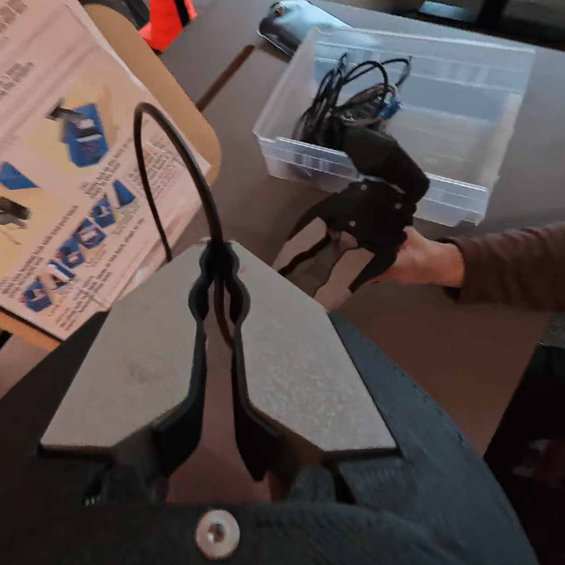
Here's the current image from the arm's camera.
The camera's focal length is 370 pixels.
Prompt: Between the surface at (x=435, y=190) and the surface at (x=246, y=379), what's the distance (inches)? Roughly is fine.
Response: 18in

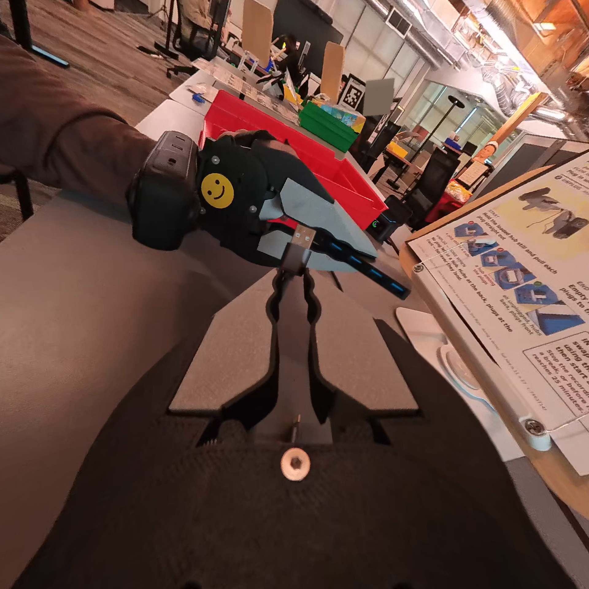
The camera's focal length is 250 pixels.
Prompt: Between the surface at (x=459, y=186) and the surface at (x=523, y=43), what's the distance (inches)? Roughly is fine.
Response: 128in

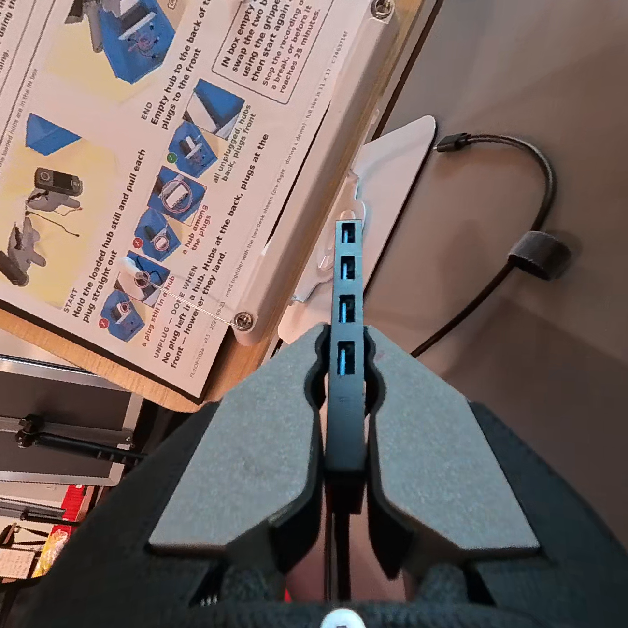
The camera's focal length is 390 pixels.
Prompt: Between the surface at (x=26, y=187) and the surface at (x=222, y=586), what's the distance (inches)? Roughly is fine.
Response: 12in

